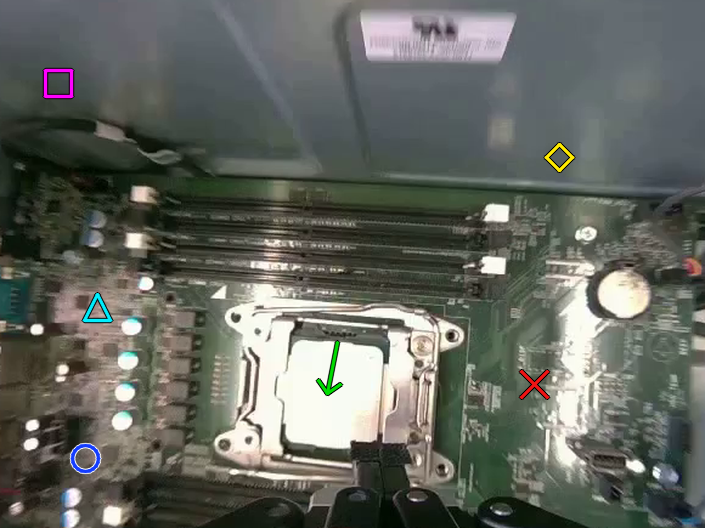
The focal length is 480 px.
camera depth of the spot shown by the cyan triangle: 22.2 cm
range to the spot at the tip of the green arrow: 19.9 cm
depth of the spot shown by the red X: 19.9 cm
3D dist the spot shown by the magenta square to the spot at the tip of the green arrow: 14.4 cm
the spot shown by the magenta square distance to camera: 14.2 cm
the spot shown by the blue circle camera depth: 21.6 cm
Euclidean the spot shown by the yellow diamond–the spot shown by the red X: 9.3 cm
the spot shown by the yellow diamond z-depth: 16.9 cm
